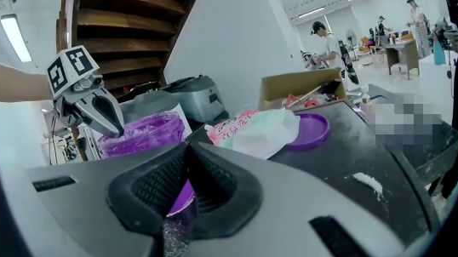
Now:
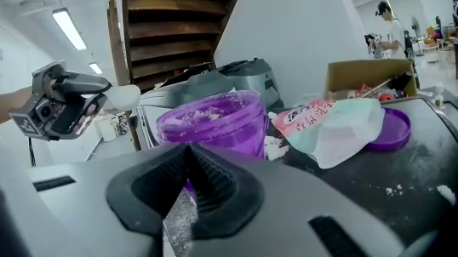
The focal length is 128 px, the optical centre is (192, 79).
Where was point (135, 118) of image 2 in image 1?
[83, 140]
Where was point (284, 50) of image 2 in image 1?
[227, 67]
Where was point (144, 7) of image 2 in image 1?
[94, 22]
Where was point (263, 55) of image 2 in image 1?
[207, 72]
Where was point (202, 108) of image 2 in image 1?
[140, 127]
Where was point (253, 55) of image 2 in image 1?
[198, 72]
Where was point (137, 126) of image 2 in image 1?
[86, 148]
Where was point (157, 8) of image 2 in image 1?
[107, 25]
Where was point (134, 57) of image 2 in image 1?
hidden
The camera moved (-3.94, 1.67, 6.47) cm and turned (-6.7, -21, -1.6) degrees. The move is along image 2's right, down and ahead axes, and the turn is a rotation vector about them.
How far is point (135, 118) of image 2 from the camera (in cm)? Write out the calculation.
In image 1: (83, 140)
Lens distortion: too large to triangulate
Estimated depth ≈ 76.6 cm
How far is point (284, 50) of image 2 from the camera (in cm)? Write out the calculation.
In image 1: (227, 67)
Lens distortion: too large to triangulate
Estimated depth ≈ 111.0 cm
